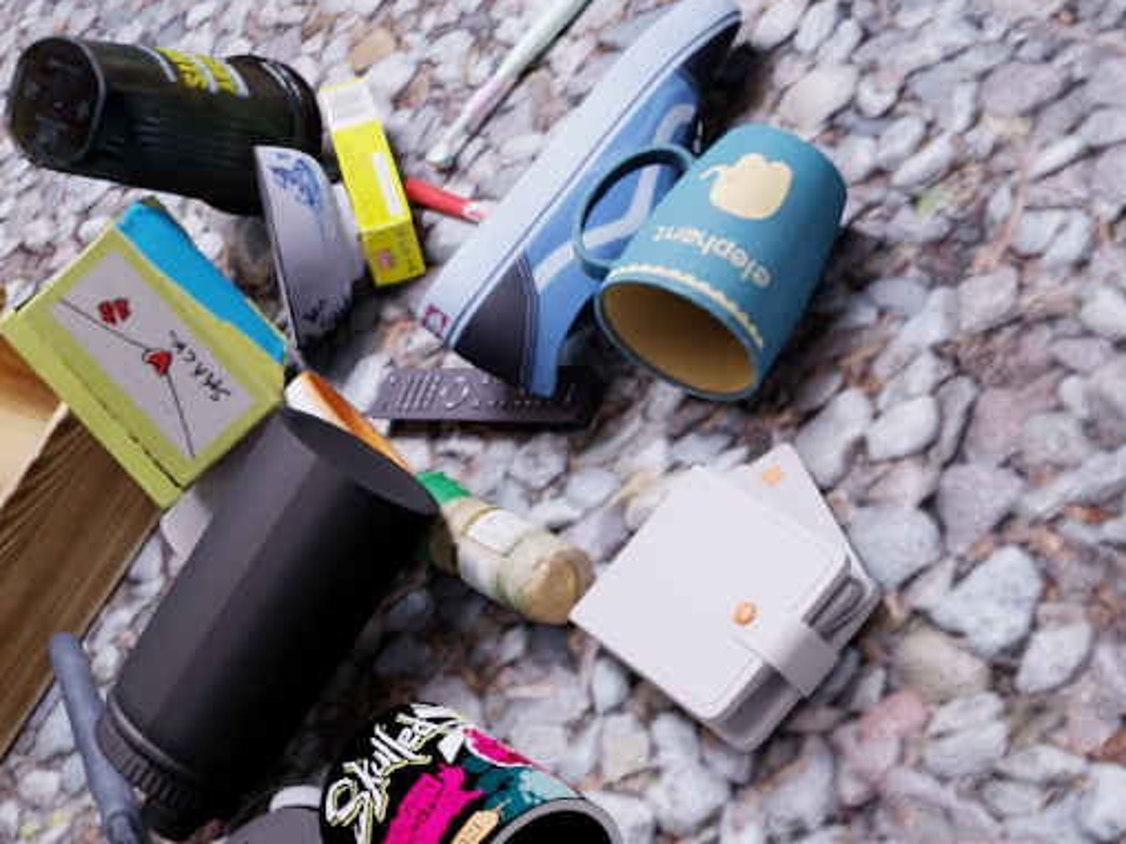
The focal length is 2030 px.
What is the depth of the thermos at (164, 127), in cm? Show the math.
Opposite edges: (11, 79), (320, 153)
Actual size across the line of sight ≈ 18.0 cm
Size in pixels = sqrt((320 - 11)^2 + (153 - 79)^2) = 318 px
Depth = focal length * actual size / size in pixels = 2030 * 18.0 / 318 = 114.9 cm
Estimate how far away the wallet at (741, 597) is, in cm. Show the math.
Opposite edges: (795, 450), (622, 663)
Actual size across the line of sight ≈ 11.2 cm
Size in pixels = sqrt((795 - 622)^2 + (663 - 450)^2) = 274 px
Depth = focal length * actual size / size in pixels = 2030 * 11.2 / 274 = 83.0 cm
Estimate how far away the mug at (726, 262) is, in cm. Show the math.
Opposite edges: (571, 243), (834, 243)
Actual size across the line of sight ≈ 11.7 cm
Size in pixels = 834 - 571 = 263 px
Depth = focal length * actual size / size in pixels = 2030 * 11.7 / 263 = 90.3 cm
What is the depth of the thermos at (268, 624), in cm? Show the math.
Opposite edges: (383, 454), (144, 821)
Actual size across the line of sight ≈ 20.3 cm
Size in pixels = sqrt((383 - 144)^2 + (821 - 454)^2) = 438 px
Depth = focal length * actual size / size in pixels = 2030 * 20.3 / 438 = 94.1 cm
